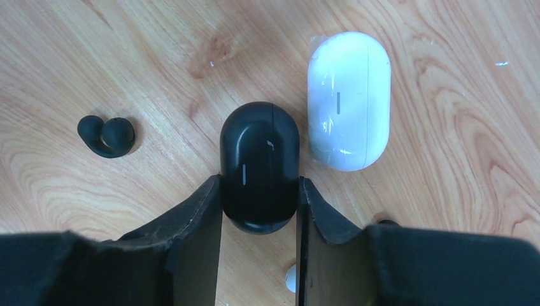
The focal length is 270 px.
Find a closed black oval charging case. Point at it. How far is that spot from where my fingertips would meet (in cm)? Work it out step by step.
Where the fingertips would meet: at (256, 184), depth: about 14.9 cm
Closed black oval charging case: at (260, 162), depth: about 12.4 cm
Ahead = object depth - fingertip depth = 12.4 - 14.9 = -2.5 cm
Right of the fingertips: about 0.3 cm
Down from the fingertips: about -1.3 cm
Total distance = sqrt(ahead^2 + right^2 + down^2) = sqrt((-2.5)^2 + 0.3^2 + (-1.3)^2) = 2.8 cm
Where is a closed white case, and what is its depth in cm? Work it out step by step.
Position in the image: (348, 100)
Edges: (349, 32), (349, 171)
Size in pixels = 171 - 32 = 139 px
Physical size: about 6.6 cm
Distance from the camera = focal length * physical size / size in pixels = 270 * 6.6 / 139 = 12.8 cm
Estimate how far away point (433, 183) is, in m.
0.160
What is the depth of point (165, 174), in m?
0.151
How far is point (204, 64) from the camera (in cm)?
14.4
